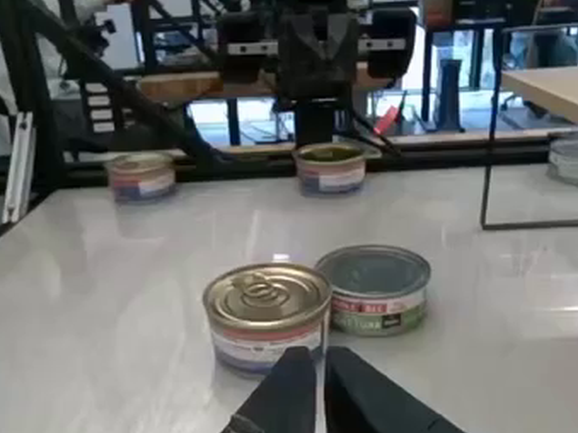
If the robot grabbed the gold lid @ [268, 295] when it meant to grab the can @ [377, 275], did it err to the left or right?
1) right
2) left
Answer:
2)
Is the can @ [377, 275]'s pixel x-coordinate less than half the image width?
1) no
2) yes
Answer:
1)
